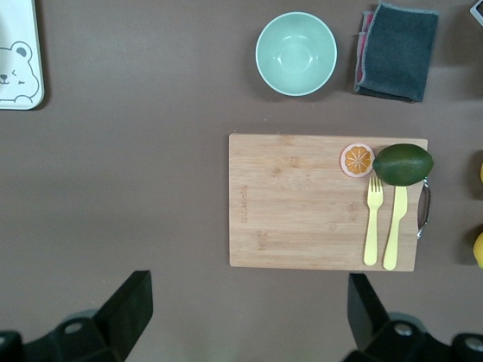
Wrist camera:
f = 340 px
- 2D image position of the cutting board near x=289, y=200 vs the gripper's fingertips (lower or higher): higher
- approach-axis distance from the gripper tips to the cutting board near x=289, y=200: 40.6 cm
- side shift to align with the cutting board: right 4.0 cm
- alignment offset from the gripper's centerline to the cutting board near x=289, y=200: right 4.0 cm; down 5.8 cm
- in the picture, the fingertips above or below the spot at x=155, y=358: above
